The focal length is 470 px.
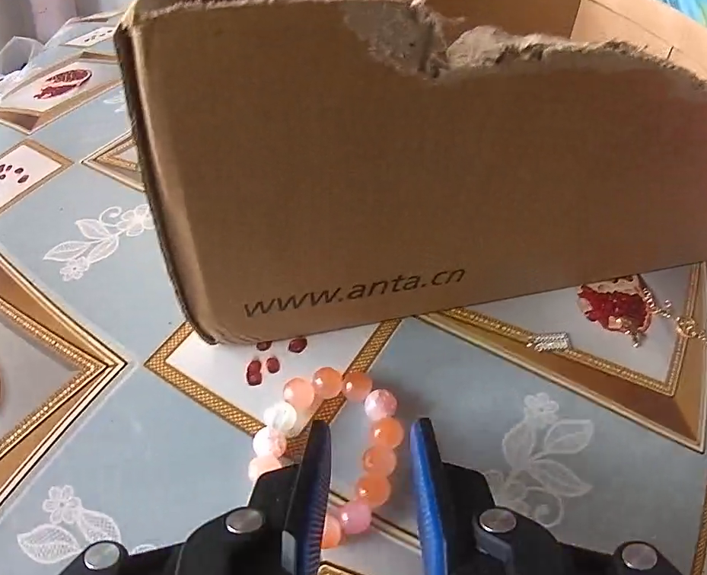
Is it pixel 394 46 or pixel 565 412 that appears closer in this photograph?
pixel 394 46

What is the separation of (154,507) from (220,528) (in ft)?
0.208

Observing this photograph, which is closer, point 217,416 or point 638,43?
point 217,416

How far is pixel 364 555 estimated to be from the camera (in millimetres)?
118

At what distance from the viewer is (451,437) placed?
144 mm

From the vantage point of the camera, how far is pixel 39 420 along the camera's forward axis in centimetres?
13.4

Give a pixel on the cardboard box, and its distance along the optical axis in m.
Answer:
(444, 154), 0.119 m

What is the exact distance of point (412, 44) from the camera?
92 millimetres

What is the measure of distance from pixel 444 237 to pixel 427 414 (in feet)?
0.191

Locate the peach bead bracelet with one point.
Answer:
(376, 447)

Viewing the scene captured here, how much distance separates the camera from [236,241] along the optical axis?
12.3cm

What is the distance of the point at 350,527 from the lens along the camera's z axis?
4.67 inches

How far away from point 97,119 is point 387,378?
0.861 ft

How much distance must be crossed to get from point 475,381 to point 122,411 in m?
0.124

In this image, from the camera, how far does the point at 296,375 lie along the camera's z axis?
0.157 metres

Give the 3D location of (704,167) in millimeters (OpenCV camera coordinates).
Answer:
(144, -53, 149)

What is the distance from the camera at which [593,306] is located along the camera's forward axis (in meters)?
0.187

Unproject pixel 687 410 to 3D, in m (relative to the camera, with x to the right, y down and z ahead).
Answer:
(0.139, 0.049, 0.153)

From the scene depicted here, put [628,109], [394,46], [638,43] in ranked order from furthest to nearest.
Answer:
[638,43]
[628,109]
[394,46]
